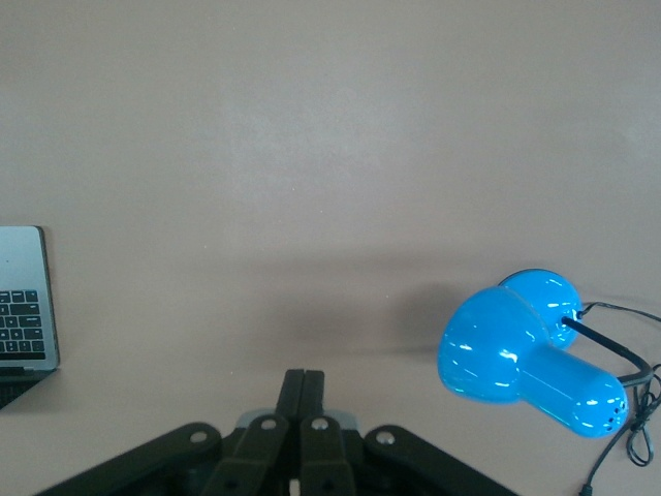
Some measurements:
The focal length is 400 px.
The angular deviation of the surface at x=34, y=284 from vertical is 89°.
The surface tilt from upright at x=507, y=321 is 48°.
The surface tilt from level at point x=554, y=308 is 11°.
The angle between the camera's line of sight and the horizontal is 82°.
